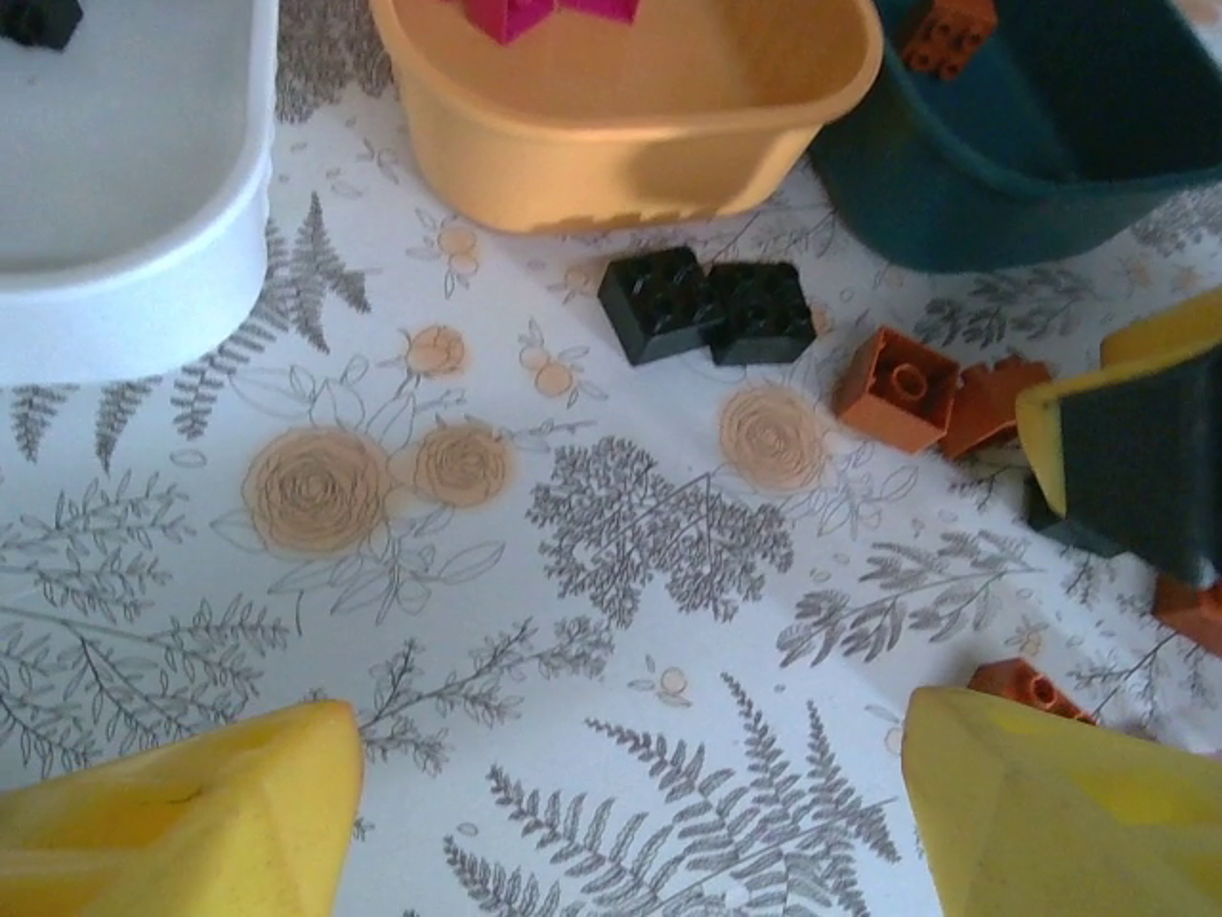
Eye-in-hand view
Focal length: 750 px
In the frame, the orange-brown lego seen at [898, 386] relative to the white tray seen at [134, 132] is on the right.
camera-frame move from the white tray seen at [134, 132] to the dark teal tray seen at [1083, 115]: 374 mm right, 53 mm up and 102 mm forward
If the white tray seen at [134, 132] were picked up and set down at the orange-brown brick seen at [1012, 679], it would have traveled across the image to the right.
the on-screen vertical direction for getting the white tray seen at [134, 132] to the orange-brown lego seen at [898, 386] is down
